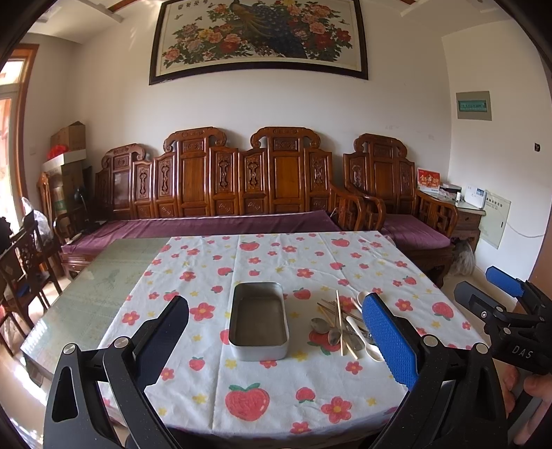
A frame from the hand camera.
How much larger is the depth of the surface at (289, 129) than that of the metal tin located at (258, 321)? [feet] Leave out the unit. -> 3.3
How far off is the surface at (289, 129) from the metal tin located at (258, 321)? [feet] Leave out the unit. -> 4.6
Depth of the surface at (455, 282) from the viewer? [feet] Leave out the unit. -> 4.2
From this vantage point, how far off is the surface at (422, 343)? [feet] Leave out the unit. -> 0.2
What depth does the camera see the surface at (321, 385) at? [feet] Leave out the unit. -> 1.0
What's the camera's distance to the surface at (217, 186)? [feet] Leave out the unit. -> 5.1
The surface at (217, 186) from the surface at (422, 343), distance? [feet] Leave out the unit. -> 5.3
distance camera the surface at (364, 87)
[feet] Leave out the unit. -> 4.7
